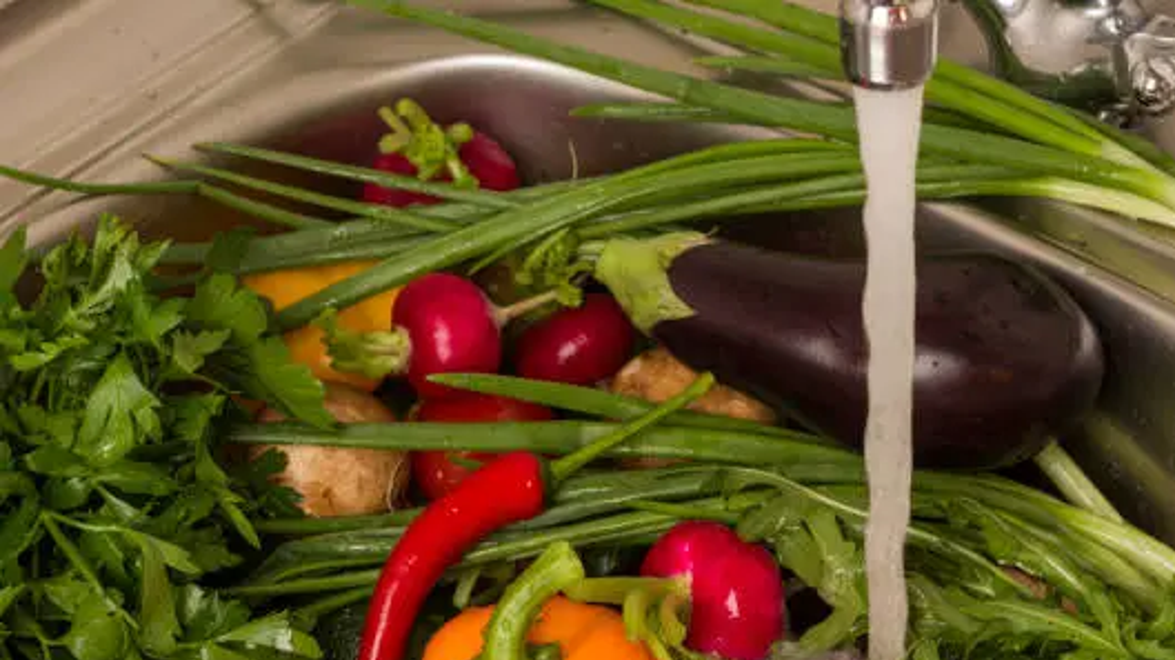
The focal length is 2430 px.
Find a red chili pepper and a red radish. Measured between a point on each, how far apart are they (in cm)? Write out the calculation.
Red chili pepper: at (420, 576), depth ≈ 76.9 cm
Red radish: at (429, 334), depth ≈ 81.3 cm
Offset in the image plane ≈ 7.9 cm
Depth offset = 81.3 - 76.9 = 4.4 cm
Distance = √(offset in the image plane² + depth offset²) = √(7.9² + 4.4²) = 9.0 cm
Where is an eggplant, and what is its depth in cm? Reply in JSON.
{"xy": [820, 345], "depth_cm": 77.9}
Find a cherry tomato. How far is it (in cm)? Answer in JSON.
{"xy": [465, 410], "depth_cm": 82.2}
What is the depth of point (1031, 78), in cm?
81.3
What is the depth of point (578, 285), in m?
0.846
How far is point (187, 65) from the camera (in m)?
0.878
